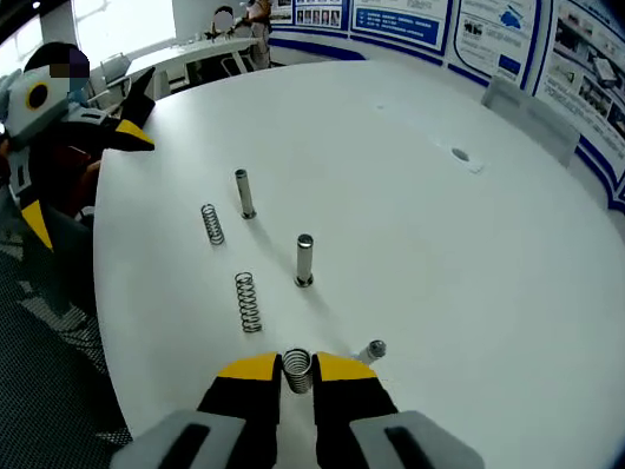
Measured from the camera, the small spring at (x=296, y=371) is 11 cm away.
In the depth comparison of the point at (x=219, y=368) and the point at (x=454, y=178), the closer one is the point at (x=219, y=368).
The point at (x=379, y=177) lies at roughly 33 cm from the camera.
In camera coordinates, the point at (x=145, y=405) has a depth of 13 cm.
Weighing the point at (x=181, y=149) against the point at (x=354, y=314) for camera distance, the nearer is the point at (x=354, y=314).
